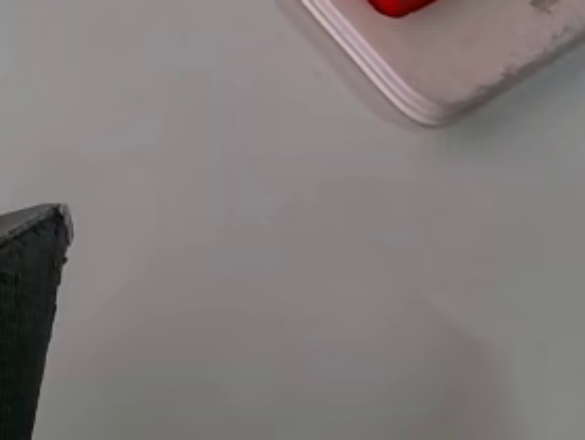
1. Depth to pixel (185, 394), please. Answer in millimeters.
Depth: 103 millimeters.
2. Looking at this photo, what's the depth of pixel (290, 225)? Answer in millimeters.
Roughly 121 millimeters from the viewpoint.
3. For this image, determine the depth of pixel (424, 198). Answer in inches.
About 5.0 inches from the camera.
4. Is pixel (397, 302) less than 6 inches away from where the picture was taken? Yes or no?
Yes
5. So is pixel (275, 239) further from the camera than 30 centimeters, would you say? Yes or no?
No
